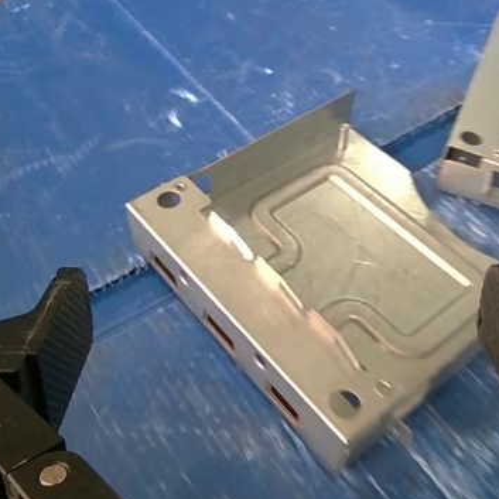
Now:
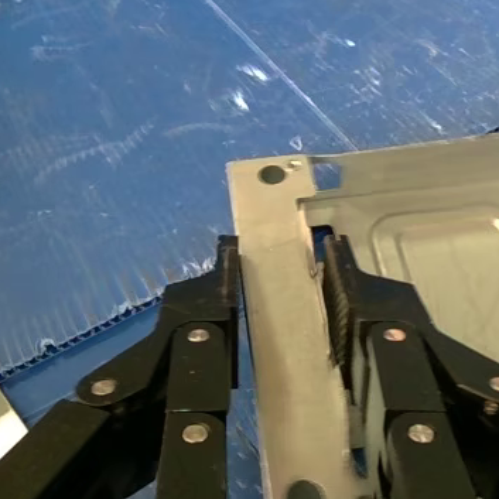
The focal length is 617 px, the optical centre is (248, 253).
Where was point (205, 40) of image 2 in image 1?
[142, 66]
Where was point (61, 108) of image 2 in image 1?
[14, 125]
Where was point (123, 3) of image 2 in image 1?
[67, 32]
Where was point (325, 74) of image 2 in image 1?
[247, 97]
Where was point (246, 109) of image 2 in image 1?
[180, 126]
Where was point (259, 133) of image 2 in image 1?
[191, 147]
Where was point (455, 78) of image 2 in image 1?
[356, 101]
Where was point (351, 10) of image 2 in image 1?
[269, 42]
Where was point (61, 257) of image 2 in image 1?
[21, 253]
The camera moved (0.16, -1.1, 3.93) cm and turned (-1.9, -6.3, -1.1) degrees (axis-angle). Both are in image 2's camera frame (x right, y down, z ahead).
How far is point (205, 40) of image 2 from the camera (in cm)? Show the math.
Match in image 1: (142, 66)
Lens distortion: small
Corrected for the turn = (142, 66) rotated by (1.9, 6.3, 1.1) degrees = (214, 45)
Shift in x = 214 − 205 = 9 px, too small to triangulate
Estimated depth ≈ 28.1 cm
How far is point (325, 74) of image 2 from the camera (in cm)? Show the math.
Match in image 1: (247, 97)
Lens distortion: small
Corrected for the turn = (247, 97) rotated by (1.9, 6.3, 1.1) degrees = (319, 75)
Shift in x = 319 − 325 = -6 px, too small to triangulate
Estimated depth ≈ 26.2 cm
